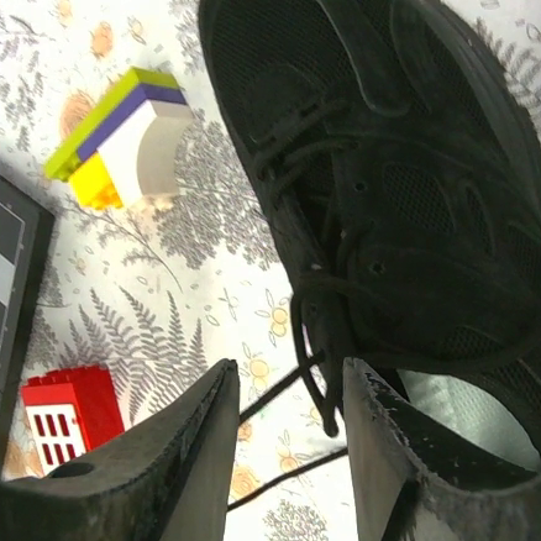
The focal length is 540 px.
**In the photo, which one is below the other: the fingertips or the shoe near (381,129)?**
the fingertips

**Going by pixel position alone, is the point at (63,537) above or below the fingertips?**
below

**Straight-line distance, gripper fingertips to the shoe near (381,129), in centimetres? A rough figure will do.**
9

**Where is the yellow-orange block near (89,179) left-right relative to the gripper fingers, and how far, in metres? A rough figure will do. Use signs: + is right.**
-0.12

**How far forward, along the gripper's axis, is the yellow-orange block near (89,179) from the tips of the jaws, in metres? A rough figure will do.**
0.17

